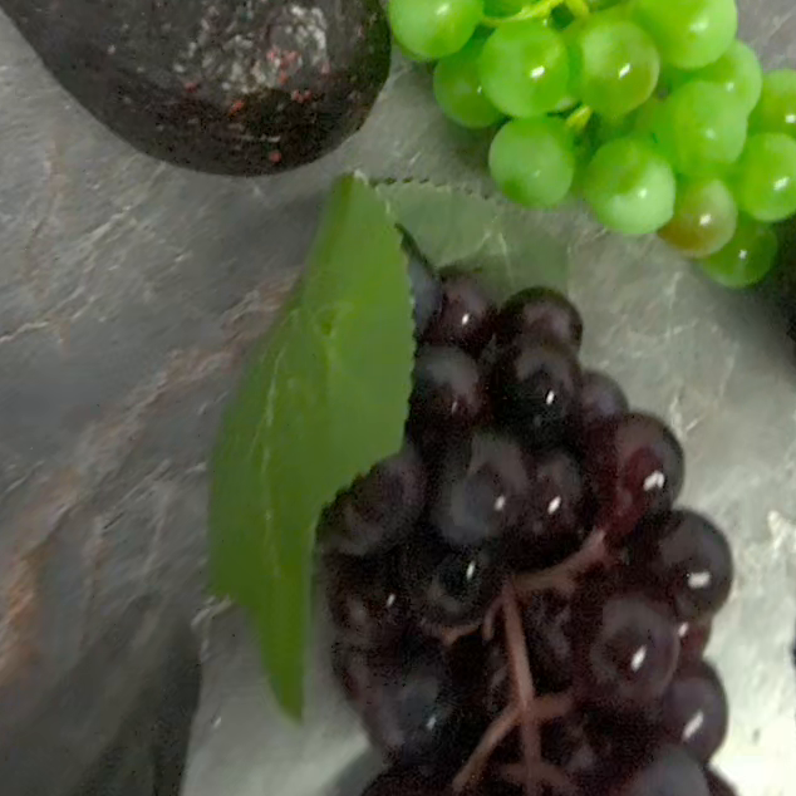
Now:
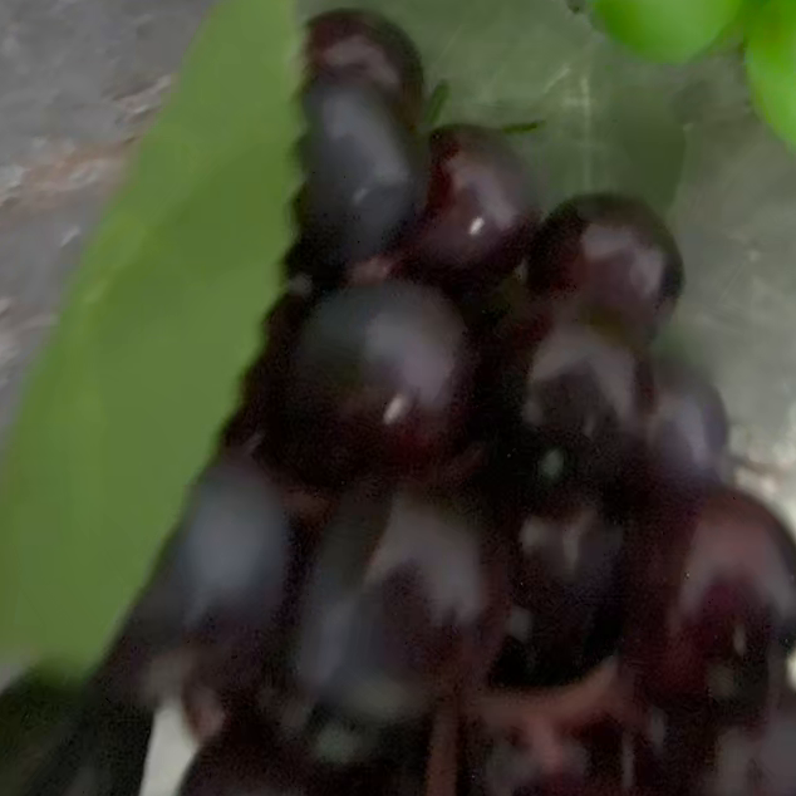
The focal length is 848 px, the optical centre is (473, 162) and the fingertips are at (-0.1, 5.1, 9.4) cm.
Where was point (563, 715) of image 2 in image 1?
[572, 569]
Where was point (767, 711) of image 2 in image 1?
[679, 519]
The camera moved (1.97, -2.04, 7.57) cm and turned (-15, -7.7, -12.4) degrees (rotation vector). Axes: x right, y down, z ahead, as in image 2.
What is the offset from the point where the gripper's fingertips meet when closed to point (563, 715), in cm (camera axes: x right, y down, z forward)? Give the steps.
In image 1: (572, 569)
Lens distortion: small
With the camera's turn undone = (572, 569) rotated by (15, 7.7, 12.4) degrees = (614, 350)
Shift in y = 350 - 715 = -365 px
Pixels from centre = 350 - 162 = 188 px
Depth = (focal length * move down - pixels from centre * move ahead) / shift = (848 * (-2.04) - 188 * 7.57) / (-365) = (-1729.92 - 1423.16) / (-365) = -3153.08 / (-365) = 8.6 cm
Right of the camera ≈ 0.9 cm
Down from the camera ≈ 5.3 cm
Offset = (right, down, depth) - fingertips = (0.9, 5.3, 8.6) - (-0.1, 5.1, 9.4) = (1.0, 0.2, -0.8) cm
Between the fingers? yes
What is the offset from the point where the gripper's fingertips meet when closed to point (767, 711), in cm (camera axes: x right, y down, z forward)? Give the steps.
In image 1: (679, 519)
Lens distortion: small
With the camera's turn undone = (679, 519) rotated by (15, 7.7, 12.4) degrees = (727, 333)
Shift in y = 333 - 711 = -378 px
Pixels from centre = 333 - 162 = 171 px
Depth = (focal length * move down - pixels from centre * move ahead) / shift = (848 * (-2.04) - 171 * 7.57) / (-378) = (-1729.92 - 1294.47) / (-378) = -3024.39 / (-378) = 8.0 cm
Right of the camera ≈ 2.8 cm
Down from the camera ≈ 4.8 cm
Offset = (right, down, depth) - fingertips = (2.8, 4.8, 8.0) - (-0.1, 5.1, 9.4) = (2.9, -0.3, -1.4) cm
Between the fingers? maybe
